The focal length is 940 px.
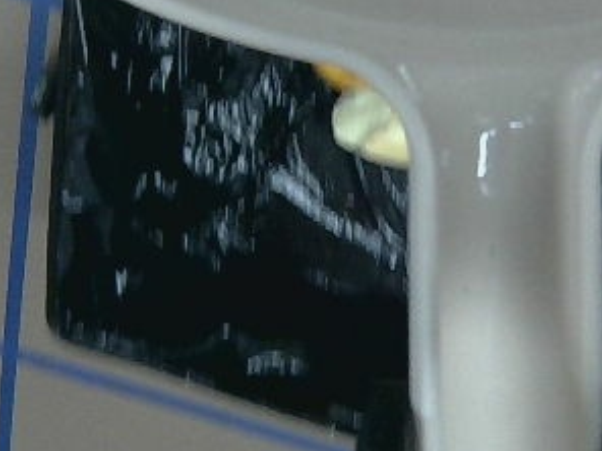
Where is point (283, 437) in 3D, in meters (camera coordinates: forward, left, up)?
(0.579, 0.010, -0.130)

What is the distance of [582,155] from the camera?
143 millimetres

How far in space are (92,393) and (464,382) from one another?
48.5 cm

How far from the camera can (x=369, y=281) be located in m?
0.47

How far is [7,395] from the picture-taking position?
61.2 cm

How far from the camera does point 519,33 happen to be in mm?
173

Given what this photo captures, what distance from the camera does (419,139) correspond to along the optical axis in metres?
0.15

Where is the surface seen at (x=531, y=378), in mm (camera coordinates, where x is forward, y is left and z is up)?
(141, -35, -24)

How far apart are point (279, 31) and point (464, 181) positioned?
39 millimetres

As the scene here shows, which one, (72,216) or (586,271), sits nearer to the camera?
(586,271)

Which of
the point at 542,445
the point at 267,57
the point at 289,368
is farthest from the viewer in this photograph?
the point at 289,368

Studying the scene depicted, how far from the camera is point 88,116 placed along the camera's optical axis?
46.6 centimetres

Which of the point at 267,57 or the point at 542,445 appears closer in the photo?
the point at 542,445

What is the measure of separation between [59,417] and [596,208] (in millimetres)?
520

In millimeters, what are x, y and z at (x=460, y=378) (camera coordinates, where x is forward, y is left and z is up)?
(144, -25, -24)

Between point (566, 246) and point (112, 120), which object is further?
point (112, 120)

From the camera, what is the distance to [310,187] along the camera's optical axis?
45.5 centimetres

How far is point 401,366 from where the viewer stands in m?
0.48

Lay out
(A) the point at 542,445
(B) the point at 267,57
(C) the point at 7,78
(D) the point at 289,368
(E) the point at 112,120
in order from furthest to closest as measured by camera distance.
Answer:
(C) the point at 7,78, (D) the point at 289,368, (E) the point at 112,120, (B) the point at 267,57, (A) the point at 542,445

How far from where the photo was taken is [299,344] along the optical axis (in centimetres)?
48.8

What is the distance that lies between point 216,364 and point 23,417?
0.582ft

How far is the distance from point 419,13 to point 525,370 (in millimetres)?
78

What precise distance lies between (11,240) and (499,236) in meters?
0.46
